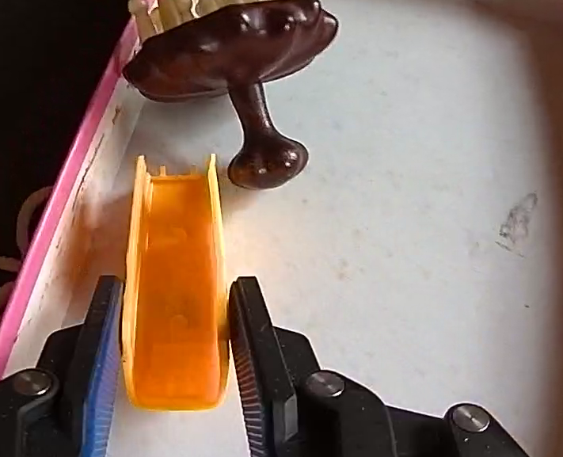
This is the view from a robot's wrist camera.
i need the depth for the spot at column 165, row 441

Approximately 12.5 cm.

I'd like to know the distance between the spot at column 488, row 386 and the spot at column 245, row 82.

Approximately 11.9 cm.

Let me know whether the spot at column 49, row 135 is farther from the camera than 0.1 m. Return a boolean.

True

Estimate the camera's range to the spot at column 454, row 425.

Approximately 7.6 cm.

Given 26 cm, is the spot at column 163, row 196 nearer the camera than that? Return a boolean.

True

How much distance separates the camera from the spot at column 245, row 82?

Approximately 13.3 cm.

